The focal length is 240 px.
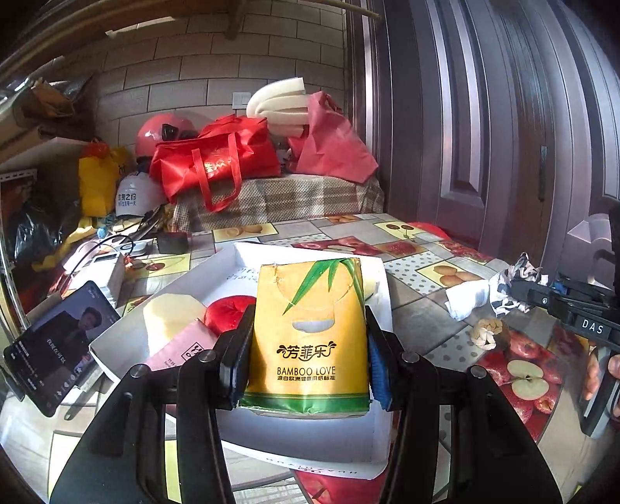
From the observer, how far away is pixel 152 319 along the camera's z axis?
0.178 metres

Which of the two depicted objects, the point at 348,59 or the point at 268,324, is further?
the point at 348,59

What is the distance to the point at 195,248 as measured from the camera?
48.7 cm

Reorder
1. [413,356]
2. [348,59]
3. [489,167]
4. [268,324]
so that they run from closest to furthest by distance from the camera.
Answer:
[413,356], [268,324], [489,167], [348,59]

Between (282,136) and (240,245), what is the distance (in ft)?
2.006

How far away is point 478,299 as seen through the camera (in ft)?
0.861

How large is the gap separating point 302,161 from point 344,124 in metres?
0.207

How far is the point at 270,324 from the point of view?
0.096m

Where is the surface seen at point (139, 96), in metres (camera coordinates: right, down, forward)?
(-0.736, -0.679, 0.672)

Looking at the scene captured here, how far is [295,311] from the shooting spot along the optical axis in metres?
0.097

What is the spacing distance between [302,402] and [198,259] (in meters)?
0.416

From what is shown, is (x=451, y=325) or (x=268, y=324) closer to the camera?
(x=268, y=324)

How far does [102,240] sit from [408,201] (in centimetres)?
113.7

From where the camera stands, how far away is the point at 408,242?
542mm

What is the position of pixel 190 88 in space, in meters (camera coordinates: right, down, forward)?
(-0.514, -0.711, 0.764)

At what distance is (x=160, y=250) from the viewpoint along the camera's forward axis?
1.478ft

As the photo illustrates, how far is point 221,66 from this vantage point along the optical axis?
30.71 inches

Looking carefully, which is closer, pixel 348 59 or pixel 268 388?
pixel 268 388

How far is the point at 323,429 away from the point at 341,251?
373mm

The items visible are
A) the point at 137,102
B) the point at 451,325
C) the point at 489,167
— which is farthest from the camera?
the point at 137,102

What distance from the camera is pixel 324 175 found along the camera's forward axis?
0.783m

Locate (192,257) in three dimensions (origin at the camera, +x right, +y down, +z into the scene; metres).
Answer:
(-0.234, 0.010, 0.439)

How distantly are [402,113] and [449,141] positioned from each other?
21.3 centimetres
